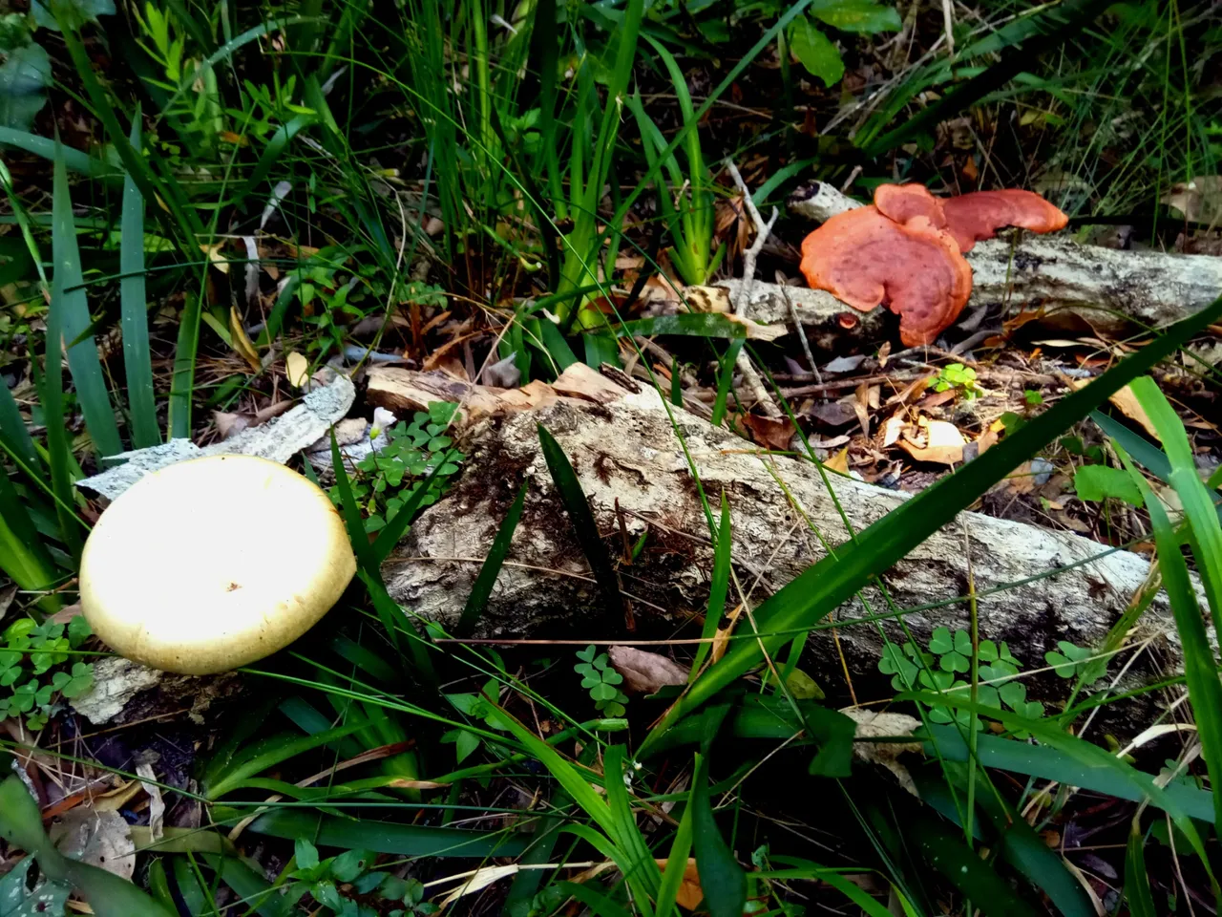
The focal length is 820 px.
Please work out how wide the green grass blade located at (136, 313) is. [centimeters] ~1.2 cm
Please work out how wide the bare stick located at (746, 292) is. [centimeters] ~0.7 cm
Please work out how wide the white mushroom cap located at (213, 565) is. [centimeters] ~9.9 cm
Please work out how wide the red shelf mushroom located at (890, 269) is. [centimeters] ~8.0 cm
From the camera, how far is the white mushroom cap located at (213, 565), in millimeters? ~297 mm
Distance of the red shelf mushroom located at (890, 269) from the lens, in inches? ~19.4 in
